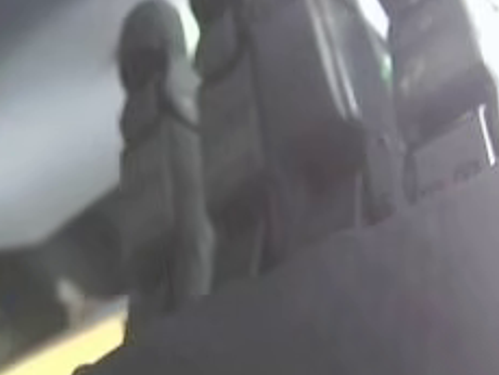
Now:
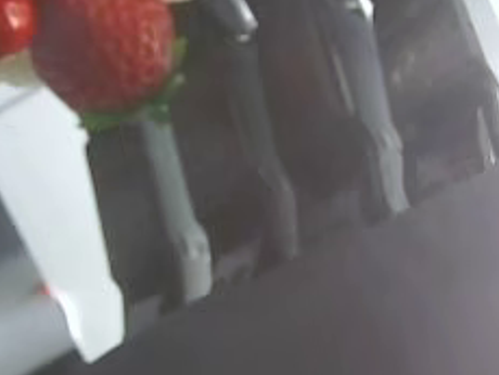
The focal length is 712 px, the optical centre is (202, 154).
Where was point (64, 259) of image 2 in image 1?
out of view
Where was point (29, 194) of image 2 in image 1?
out of view
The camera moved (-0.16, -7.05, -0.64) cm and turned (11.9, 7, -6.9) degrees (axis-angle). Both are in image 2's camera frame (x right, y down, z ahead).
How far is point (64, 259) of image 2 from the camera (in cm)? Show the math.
In image 1: out of view, so can't triangulate
Depth by eye: about 22.0 cm
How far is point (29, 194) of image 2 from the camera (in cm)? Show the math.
In image 1: out of view, so can't triangulate
Depth by eye: about 22.7 cm
